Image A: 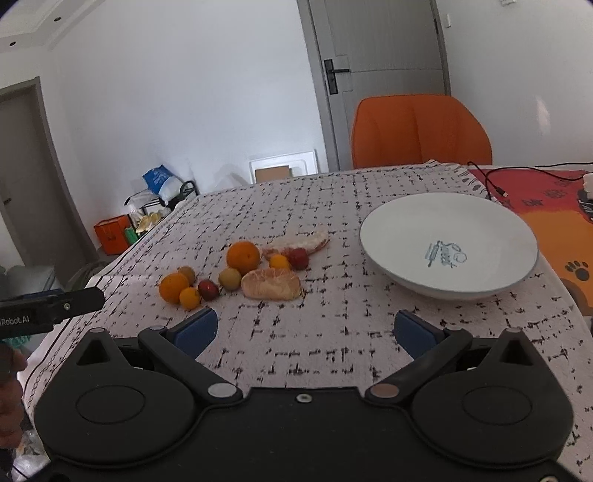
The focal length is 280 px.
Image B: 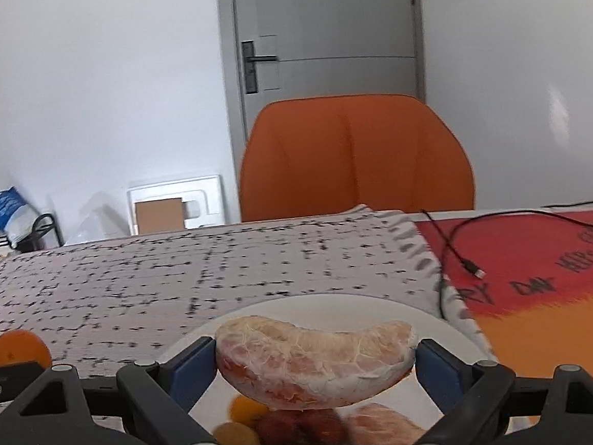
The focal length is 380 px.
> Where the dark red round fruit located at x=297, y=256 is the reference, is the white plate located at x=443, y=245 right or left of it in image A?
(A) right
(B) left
A
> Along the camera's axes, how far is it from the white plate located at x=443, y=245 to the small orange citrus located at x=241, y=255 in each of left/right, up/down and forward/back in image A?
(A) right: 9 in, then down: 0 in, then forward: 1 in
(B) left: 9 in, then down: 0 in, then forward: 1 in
B
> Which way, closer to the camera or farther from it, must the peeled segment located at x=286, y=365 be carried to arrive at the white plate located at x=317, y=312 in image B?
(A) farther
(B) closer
A
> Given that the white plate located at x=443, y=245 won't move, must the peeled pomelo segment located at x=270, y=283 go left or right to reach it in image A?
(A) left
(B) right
B
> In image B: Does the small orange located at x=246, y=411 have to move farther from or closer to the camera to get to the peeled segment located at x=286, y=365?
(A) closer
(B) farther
A
